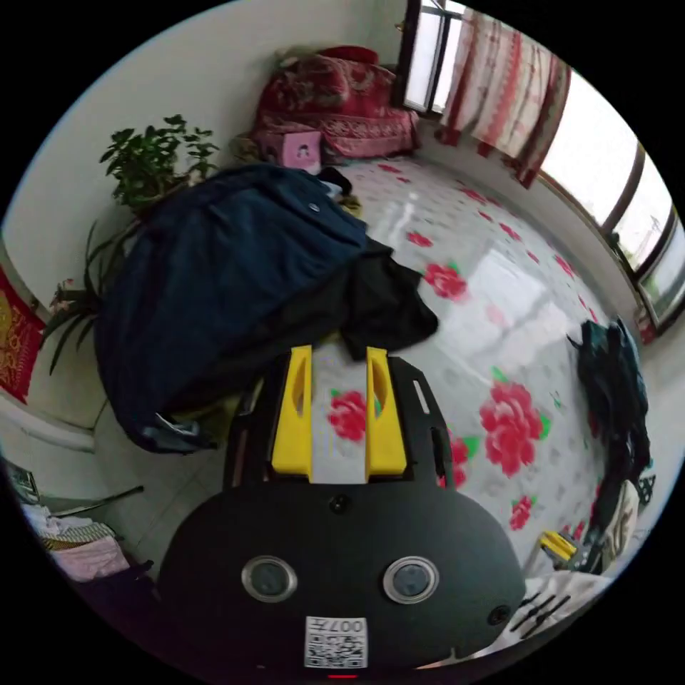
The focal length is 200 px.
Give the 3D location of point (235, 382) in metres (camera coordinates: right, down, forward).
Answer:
(-0.139, 0.044, 0.233)

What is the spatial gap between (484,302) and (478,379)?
8.65 inches

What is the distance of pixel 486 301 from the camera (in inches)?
17.02

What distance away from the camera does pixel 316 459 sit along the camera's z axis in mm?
261

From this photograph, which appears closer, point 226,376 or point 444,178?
point 226,376

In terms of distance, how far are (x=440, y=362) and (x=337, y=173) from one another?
2.115 ft

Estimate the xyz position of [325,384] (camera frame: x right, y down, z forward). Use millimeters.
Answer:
(-29, 58, 314)

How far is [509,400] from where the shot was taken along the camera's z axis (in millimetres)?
315

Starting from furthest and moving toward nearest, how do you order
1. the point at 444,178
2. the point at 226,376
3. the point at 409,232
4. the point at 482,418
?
the point at 444,178 > the point at 409,232 > the point at 482,418 > the point at 226,376

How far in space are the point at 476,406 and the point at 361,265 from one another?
1.107ft

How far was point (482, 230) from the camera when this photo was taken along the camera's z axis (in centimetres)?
62.4

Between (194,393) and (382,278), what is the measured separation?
37.3 cm

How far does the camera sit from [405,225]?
54.3 centimetres

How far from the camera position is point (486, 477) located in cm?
25.0

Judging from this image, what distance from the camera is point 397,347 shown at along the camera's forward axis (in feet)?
1.115

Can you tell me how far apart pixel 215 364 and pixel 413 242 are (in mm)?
553

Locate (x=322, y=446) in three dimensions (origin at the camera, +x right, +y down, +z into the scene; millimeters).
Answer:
(-31, 143, 270)

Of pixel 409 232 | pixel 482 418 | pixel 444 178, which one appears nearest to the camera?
pixel 482 418

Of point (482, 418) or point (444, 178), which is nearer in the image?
point (482, 418)

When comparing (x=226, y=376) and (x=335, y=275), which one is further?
(x=335, y=275)

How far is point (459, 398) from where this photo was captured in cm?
31.4

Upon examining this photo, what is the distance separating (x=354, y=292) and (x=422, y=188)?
860 millimetres

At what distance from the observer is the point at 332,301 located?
32.3 cm
